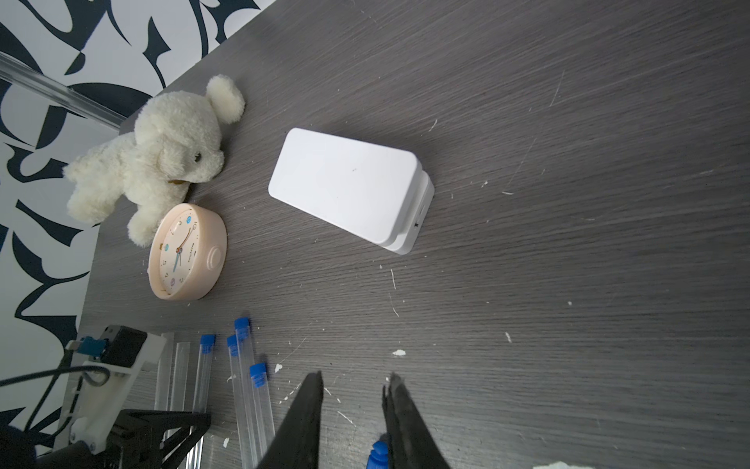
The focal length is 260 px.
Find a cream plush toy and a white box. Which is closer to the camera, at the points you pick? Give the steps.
Cream plush toy: at (147, 165), depth ≈ 31.3 cm
White box: at (360, 184), depth ≈ 20.2 cm
Depths: 20.2 < 31.3
Closer: white box
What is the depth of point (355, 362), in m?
0.237
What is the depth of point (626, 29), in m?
0.181
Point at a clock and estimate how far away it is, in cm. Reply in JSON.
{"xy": [188, 248], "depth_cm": 34.5}
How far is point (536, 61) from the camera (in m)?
0.206
